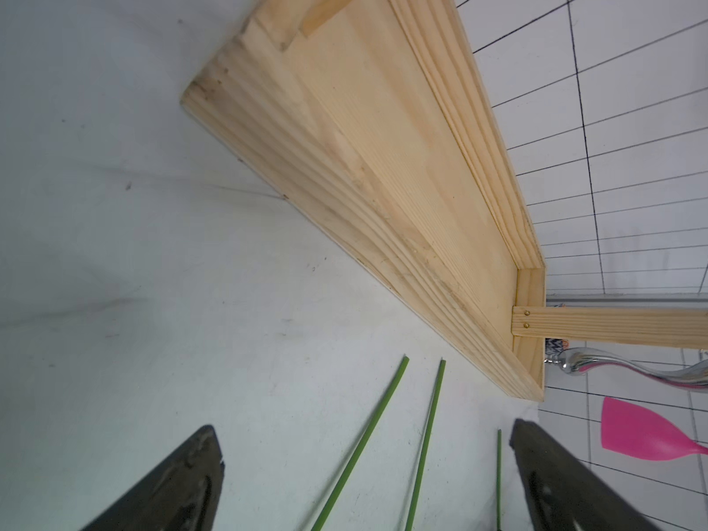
the spot at (93, 70) z-depth (centimetres): 11.1
the spot at (523, 218) behind the spot at (459, 413) (depth) (centimetres): 5.5
lens-to-spot at (178, 26) distance (centimetres): 13.4
camera range to the spot at (420, 348) (centimetres): 29.2
camera depth of the spot at (37, 57) (centimetres): 10.0
